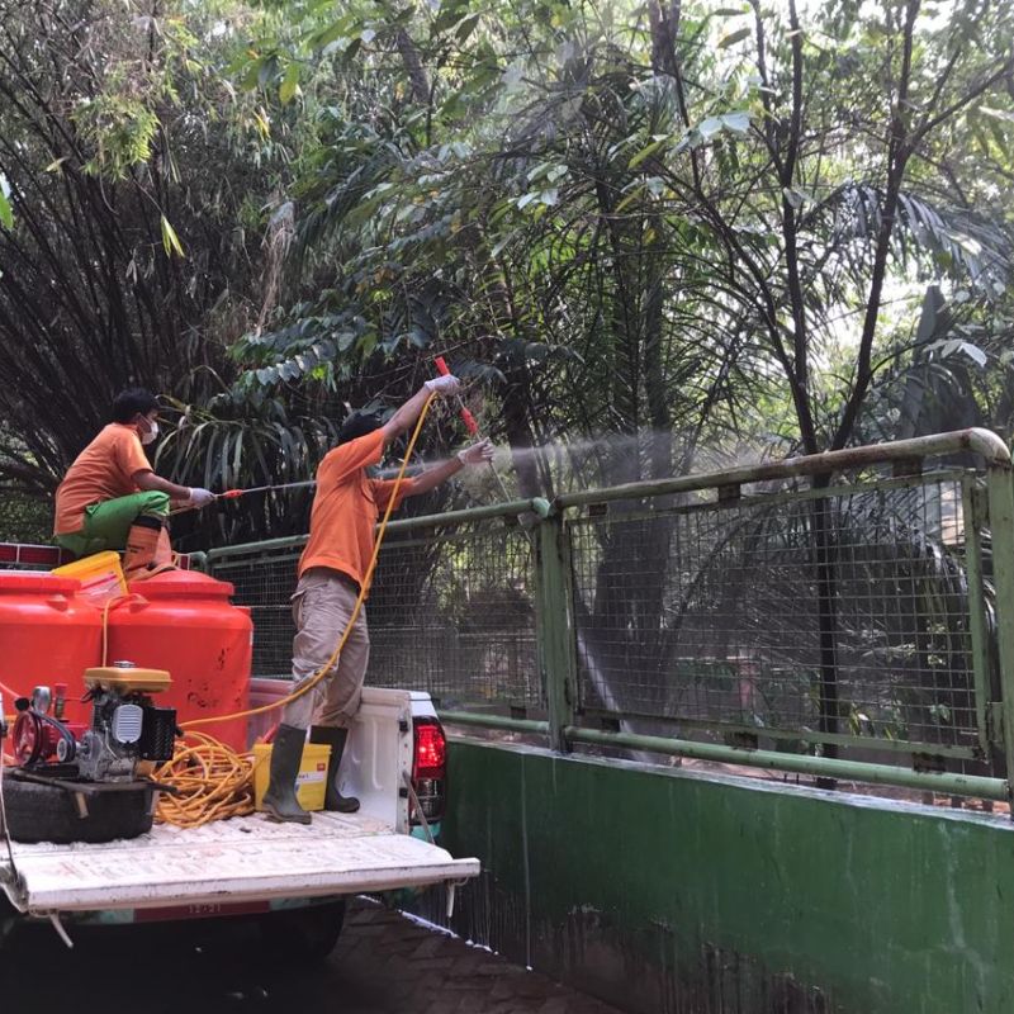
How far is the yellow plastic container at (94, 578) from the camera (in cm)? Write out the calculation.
Endpoints: (52, 574), (118, 553)
True size ≈ 32.6 cm
Size in pixels = √((118 - 52)² + (574 - 553)²) = 69 px
Focal length ≈ 1110 px
Distance from the camera = focal length · true size / size in pixels = 1110 · 32.6 / 69 = 524.4 cm
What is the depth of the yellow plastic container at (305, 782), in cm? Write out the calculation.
Endpoints: (252, 777), (327, 777)
True size ≈ 32.2 cm
Size in pixels = 327 - 252 = 75 px
Distance from the camera = focal length · true size / size in pixels = 1110 · 32.2 / 75 = 476.6 cm
